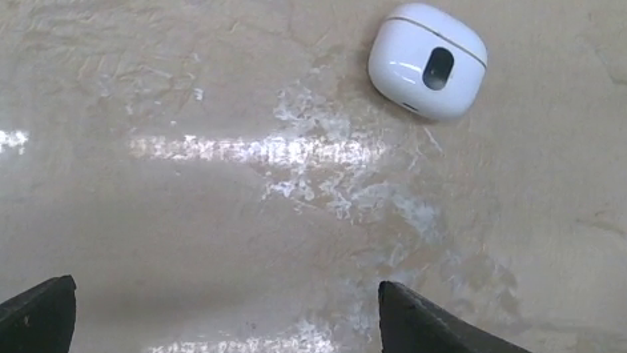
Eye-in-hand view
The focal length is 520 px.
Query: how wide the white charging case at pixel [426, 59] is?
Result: 0.052 meters
